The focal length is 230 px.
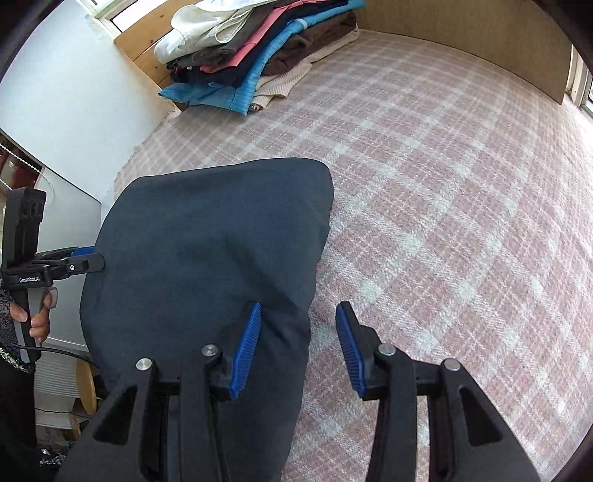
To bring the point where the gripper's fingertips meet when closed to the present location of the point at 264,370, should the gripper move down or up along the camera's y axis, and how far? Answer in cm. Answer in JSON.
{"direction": "down", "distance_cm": 3.3}

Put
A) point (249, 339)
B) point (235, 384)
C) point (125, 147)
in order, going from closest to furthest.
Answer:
point (235, 384) < point (249, 339) < point (125, 147)

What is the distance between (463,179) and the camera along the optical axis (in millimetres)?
135

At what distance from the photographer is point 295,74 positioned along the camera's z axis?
24.9cm

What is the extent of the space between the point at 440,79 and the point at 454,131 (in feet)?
0.351

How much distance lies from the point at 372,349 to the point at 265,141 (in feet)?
0.728

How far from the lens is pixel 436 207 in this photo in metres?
0.137

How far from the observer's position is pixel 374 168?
0.166 meters

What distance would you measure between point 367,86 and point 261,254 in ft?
0.755

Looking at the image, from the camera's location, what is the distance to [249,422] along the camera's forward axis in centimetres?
10.1

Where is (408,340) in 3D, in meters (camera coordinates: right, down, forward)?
(0.065, 0.055, 0.115)

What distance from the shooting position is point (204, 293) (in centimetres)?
15.0

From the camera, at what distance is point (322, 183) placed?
158 mm

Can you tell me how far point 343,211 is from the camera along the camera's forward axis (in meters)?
0.162

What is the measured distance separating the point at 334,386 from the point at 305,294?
0.201 feet

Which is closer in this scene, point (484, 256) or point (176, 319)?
point (484, 256)

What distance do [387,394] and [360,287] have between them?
8.4 cm

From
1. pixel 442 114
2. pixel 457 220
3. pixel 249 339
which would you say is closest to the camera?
pixel 249 339

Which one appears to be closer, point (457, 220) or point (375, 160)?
point (457, 220)

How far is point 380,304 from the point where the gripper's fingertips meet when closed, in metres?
0.049

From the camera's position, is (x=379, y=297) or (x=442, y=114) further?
(x=442, y=114)

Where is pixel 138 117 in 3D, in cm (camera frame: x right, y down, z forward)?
(-35.9, -29.2, 35.7)

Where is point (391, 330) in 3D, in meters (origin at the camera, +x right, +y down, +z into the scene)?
(0.056, 0.049, 0.121)

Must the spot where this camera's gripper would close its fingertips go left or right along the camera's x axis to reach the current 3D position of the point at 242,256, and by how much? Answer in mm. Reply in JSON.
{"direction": "left", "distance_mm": 37}

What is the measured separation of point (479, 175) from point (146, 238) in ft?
0.953

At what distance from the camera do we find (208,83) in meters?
0.256

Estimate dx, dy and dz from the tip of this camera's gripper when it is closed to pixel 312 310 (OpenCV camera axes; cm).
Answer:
(0.8, 0.5, 1.4)
